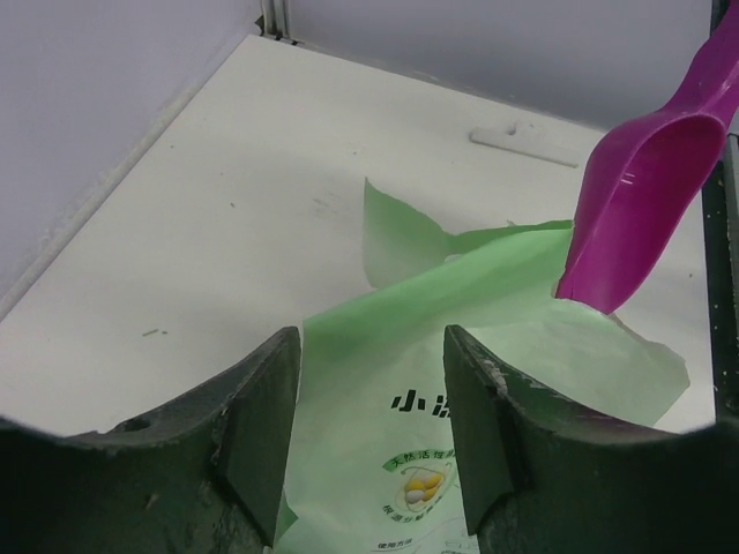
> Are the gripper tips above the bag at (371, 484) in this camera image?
Yes.
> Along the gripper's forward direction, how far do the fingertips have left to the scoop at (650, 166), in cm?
10.5 cm.
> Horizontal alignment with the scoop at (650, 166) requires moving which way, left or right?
Right.
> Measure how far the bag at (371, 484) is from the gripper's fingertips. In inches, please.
3.6 in.
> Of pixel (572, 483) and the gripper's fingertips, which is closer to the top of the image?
The gripper's fingertips.
